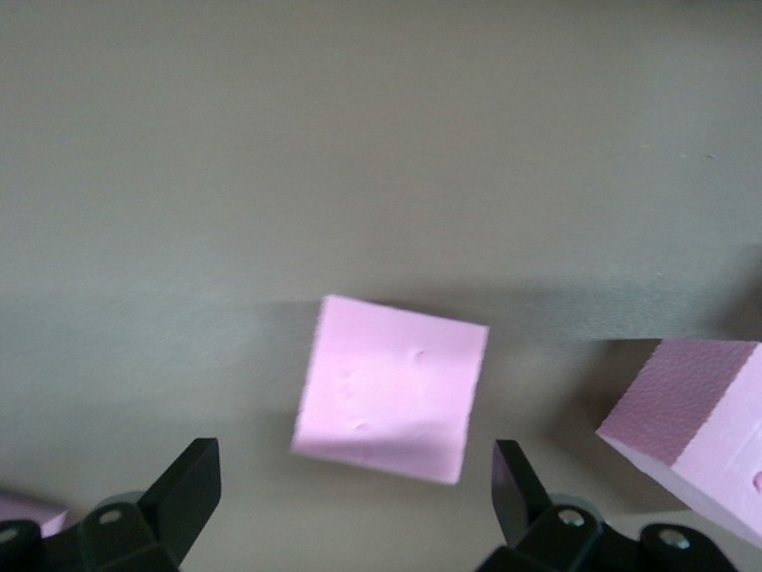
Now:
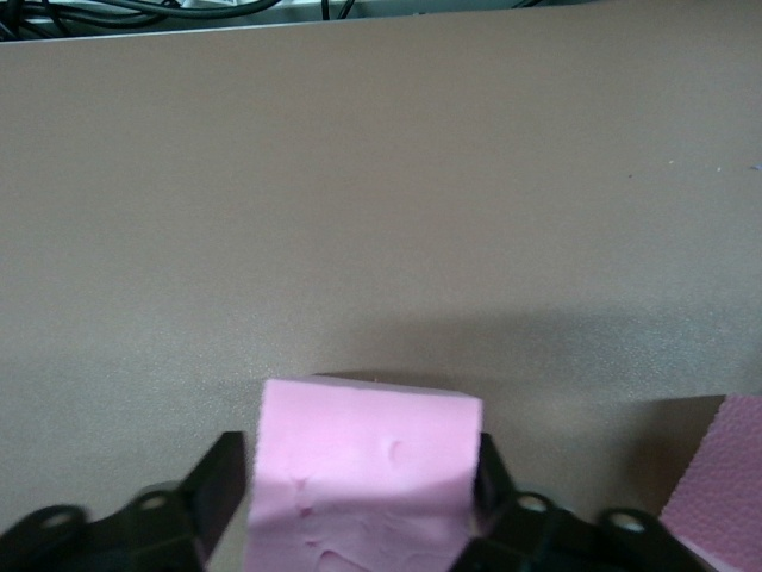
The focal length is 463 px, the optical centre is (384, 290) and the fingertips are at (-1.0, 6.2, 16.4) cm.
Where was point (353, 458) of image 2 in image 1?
[388, 359]
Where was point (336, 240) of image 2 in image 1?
[360, 191]
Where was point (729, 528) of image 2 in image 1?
[646, 430]
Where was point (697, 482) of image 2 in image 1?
[630, 401]
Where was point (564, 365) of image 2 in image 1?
[539, 307]
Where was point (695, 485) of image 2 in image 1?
[629, 404]
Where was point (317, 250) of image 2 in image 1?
[343, 199]
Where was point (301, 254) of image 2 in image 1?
[330, 201]
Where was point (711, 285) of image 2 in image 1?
[663, 251]
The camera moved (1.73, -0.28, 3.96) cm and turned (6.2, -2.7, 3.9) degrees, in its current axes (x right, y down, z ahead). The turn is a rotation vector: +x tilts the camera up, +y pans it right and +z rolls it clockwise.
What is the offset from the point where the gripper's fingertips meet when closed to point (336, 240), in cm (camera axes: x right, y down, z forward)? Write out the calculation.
Match in image 1: (360, 191)
Lens distortion: small
With the camera's turn undone = (360, 191) rotated by (-6.2, 2.7, -3.9) degrees = (377, 244)
Parallax in x = 377 - 336 = 41 px
Pixels from centre = 377 - 384 = -7 px
Depth = (focal length · move right - pixels from centre · move ahead) / parallax = (463 · 1.73 - (-7) · 3.96) / 41 = (800.99 - (-27.72)) / 41 = 828.71 / 41 = 20.2 cm
Right of the camera = (x - centre x) · depth / focal length = (336 - 384) · 20.2 / 463 = -2.1 cm
Down from the camera = (y - centre y) · depth / focal length = (240 - 290) · 20.2 / 463 = -2.2 cm
Offset = (right, down, depth) - fingertips = (-2.1, -2.2, 20.2) - (-1.0, 6.2, 16.4) = (-1.1, -8.4, 3.8) cm
Would closing now pinch that exact spot? no
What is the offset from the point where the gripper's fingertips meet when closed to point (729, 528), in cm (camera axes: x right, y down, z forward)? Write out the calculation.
Match in image 1: (646, 430)
Lens distortion: small
With the camera's turn undone = (646, 430) rotated by (-6.2, 2.7, -3.9) degrees = (698, 471)
Parallax in y = 471 - 528 = -57 px
Pixels from centre = 471 - 290 = 181 px
Depth = (focal length · move down - pixels from centre · move ahead) / parallax = (463 · (-0.28) - 181 · 3.96) / (-57) = (-129.64 - 716.76) / (-57) = -846.4 / (-57) = 14.8 cm
Right of the camera = (x - centre x) · depth / focal length = (729 - 384) · 14.8 / 463 = 11.0 cm
Down from the camera = (y - centre y) · depth / focal length = (528 - 290) · 14.8 / 463 = 7.6 cm
Offset = (right, down, depth) - fingertips = (11.0, 7.6, 14.8) - (-1.0, 6.2, 16.4) = (12.0, 1.4, -1.6) cm
Would closing now pinch that exact spot? no
